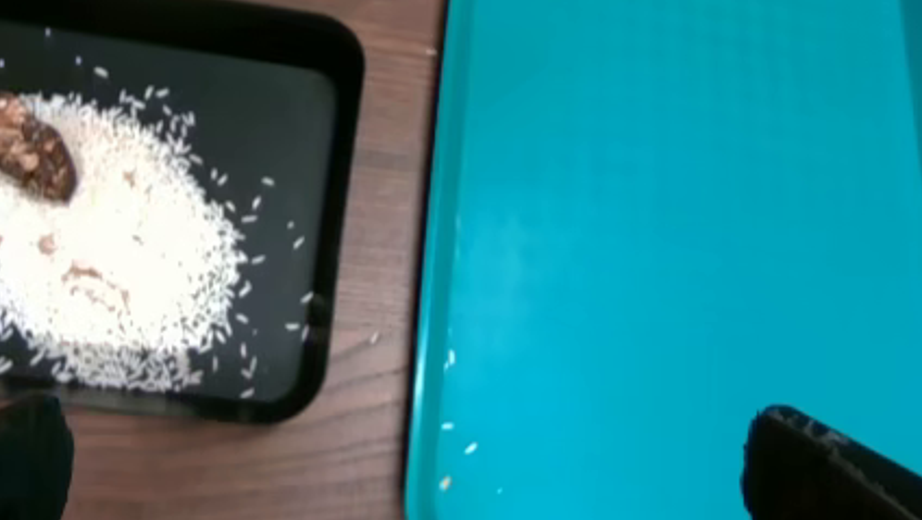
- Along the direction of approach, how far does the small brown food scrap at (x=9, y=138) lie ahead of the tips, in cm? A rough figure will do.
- Approx. 21 cm.
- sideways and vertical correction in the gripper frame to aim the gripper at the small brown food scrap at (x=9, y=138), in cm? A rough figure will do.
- Shift 17 cm to the left and 5 cm down.
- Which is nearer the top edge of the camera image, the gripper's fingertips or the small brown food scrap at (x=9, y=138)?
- The small brown food scrap at (x=9, y=138) is nearer the top of the camera image than the gripper's fingertips.
